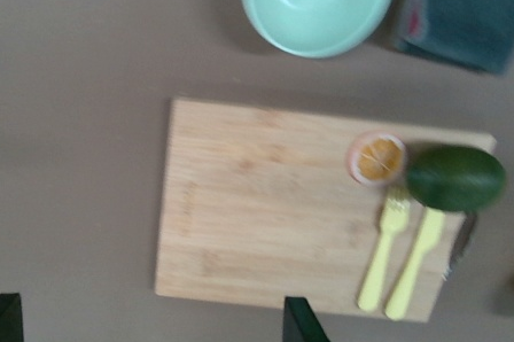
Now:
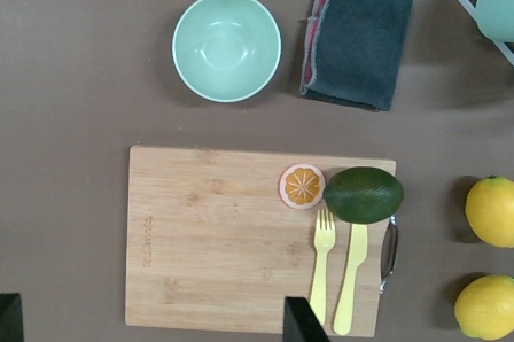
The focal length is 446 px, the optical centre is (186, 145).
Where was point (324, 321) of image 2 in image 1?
[375, 305]
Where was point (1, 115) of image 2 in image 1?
[13, 49]
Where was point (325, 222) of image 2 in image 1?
[397, 201]
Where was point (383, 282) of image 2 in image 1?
[450, 268]
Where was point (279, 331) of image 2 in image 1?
[325, 310]
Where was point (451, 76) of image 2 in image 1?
out of view
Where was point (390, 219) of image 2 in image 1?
hidden
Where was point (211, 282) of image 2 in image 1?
[256, 258]
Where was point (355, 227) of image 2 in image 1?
[431, 209]
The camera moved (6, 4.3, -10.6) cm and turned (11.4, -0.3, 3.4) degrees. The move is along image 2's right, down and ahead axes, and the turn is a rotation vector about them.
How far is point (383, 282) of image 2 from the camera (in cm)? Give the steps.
Match in image 1: (450, 268)
Lens distortion: small
Corrected for the turn = (450, 268) rotated by (-11.4, 0.3, -3.4) degrees = (484, 353)
Shift in x = 484 − 383 = 101 px
Pixels from centre = 484 − 186 = 298 px
Depth = (focal length × move right − pixels from centre × move ahead) / shift = (446 × 6 − 298 × (-10.6)) / 101 = (2676 − (-3158.8)) / 101 = 5834.8 / 101 = 57.8 cm
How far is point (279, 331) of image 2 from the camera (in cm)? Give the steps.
Match in image 1: (325, 310)
Lens distortion: small
Corrected for the turn = (325, 310) rotated by (-11.4, 0.3, -3.4) degrees = (355, 411)
Shift in y = 411 − 331 = 80 px
Pixels from centre = 411 − 145 = 266 px
Depth = (focal length × move down − pixels from centre × move ahead) / shift = (446 × 4.3 − 266 × (-10.6)) / 80 = (1917.8 − (-2819.6)) / 80 = 4737.4 / 80 = 59.2 cm
